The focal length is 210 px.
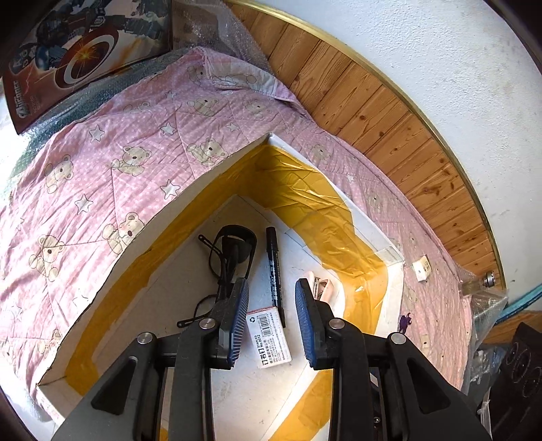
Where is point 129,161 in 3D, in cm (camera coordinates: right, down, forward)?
(-20.8, -10.0, 24.3)

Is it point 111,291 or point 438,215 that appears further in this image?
point 438,215

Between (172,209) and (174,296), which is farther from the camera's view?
(174,296)

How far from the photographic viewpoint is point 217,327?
0.077 metres

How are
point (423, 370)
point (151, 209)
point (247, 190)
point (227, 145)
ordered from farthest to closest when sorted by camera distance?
point (227, 145) > point (247, 190) > point (151, 209) > point (423, 370)

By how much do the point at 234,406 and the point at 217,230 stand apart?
223 millimetres

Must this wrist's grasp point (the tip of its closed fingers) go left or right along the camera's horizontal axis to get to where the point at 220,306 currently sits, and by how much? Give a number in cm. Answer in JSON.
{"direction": "left", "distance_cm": 2.4}

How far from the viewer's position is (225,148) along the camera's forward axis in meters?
0.332

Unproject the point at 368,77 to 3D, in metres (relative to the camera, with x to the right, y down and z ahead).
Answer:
(0.233, -0.362, 0.358)

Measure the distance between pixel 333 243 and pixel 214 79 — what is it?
0.429 meters

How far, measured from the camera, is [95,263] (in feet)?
0.572

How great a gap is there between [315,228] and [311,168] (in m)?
0.088

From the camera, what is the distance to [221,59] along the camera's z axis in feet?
1.135

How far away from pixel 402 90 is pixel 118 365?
2.001 ft

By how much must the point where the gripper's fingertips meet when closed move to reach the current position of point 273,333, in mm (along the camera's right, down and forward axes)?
(3, 81, 84)

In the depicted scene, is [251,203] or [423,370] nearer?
[423,370]

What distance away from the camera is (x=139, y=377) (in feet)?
0.147

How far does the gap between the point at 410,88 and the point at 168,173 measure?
1.804 feet

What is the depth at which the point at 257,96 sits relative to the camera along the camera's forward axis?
427 millimetres

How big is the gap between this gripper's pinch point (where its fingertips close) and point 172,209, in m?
0.087

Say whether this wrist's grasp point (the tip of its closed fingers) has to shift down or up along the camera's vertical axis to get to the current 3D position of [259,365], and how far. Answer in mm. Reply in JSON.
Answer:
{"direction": "down", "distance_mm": 118}

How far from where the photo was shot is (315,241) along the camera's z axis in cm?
28.3

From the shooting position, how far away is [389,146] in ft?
1.523

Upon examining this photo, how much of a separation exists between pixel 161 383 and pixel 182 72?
0.530m

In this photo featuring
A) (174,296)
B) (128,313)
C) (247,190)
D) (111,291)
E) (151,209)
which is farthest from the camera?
(247,190)

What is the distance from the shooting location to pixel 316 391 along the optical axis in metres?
0.182

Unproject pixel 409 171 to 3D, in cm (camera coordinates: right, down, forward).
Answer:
(39.4, -16.7, 48.0)
